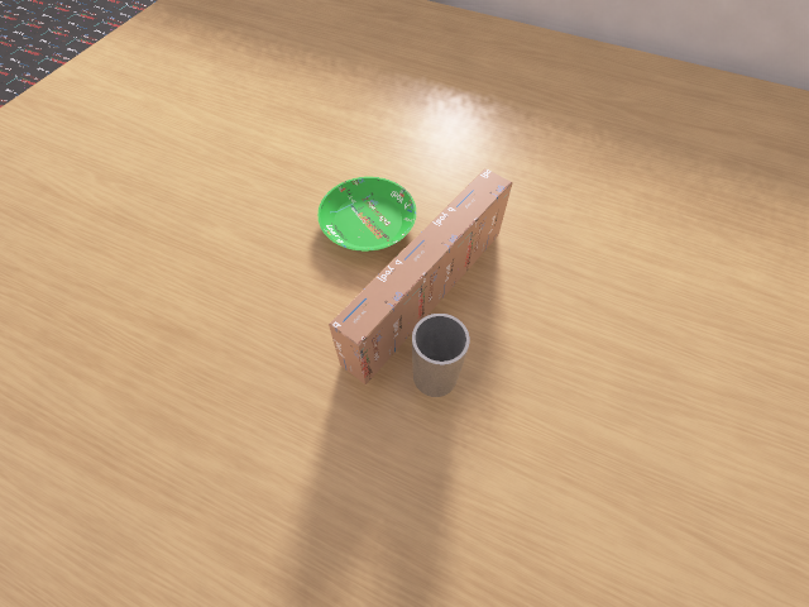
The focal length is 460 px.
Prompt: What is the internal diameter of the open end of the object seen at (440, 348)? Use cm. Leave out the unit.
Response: 4

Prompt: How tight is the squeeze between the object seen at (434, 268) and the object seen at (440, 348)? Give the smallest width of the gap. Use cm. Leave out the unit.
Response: 2

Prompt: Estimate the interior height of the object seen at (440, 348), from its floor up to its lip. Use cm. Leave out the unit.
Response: 6

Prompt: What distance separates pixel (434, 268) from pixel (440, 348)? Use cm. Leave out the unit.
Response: 7

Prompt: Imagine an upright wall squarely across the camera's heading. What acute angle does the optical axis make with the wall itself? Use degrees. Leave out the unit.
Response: 32

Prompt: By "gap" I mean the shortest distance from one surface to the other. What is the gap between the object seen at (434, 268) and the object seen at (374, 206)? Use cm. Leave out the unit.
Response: 4

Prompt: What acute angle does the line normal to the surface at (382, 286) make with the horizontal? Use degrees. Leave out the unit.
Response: 90

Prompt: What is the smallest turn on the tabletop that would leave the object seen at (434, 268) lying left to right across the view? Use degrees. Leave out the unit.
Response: 52

